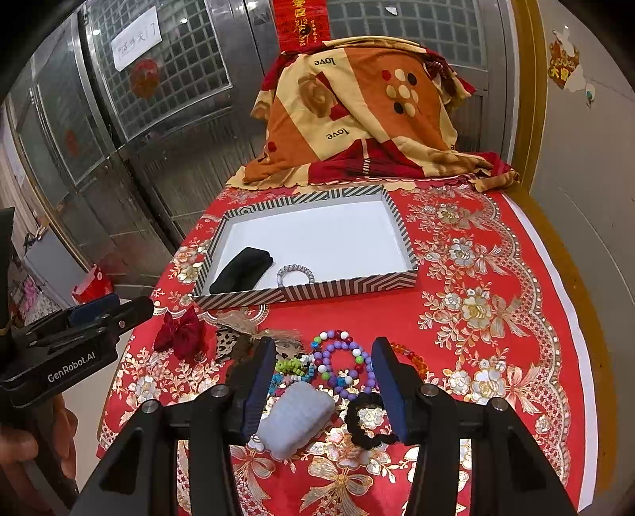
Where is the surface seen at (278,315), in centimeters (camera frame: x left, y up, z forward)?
(5.8, -4.7, 33.5)

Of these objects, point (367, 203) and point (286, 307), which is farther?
point (367, 203)

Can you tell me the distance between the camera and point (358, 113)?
0.506 m

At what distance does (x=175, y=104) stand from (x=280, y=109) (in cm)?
52.0

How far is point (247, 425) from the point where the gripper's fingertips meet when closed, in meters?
0.066

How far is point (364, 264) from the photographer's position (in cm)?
36.4

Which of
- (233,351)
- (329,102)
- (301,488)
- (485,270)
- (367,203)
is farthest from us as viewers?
(329,102)

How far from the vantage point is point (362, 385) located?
0.254m

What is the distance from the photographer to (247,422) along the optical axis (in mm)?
69

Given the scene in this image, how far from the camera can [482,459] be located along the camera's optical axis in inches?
1.95

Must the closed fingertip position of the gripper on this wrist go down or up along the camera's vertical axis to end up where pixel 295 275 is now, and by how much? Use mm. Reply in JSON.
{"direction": "up", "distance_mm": 46}

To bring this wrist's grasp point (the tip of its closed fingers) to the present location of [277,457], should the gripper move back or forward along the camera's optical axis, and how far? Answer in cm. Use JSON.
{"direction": "forward", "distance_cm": 7.2}

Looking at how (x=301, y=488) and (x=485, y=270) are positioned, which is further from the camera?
(x=485, y=270)

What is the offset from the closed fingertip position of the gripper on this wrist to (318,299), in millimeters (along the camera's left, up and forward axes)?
(3, 11, 211)

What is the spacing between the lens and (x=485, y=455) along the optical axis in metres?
0.049

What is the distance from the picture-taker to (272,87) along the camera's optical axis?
0.541 m

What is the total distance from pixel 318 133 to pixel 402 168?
23.8 cm

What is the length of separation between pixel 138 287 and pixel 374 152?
2.133 metres

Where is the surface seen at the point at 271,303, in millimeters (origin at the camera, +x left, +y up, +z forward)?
(70, -32, 349)

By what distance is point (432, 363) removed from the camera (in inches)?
9.96

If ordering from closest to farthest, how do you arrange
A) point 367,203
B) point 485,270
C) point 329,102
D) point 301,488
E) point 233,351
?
point 301,488 < point 233,351 < point 485,270 < point 367,203 < point 329,102

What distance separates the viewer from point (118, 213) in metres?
1.062

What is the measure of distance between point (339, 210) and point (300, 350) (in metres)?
0.294

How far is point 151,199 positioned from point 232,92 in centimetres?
75.6

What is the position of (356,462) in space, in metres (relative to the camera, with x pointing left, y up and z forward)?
(-0.038, -0.185, 0.199)

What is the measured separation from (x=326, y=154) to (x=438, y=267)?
0.417m
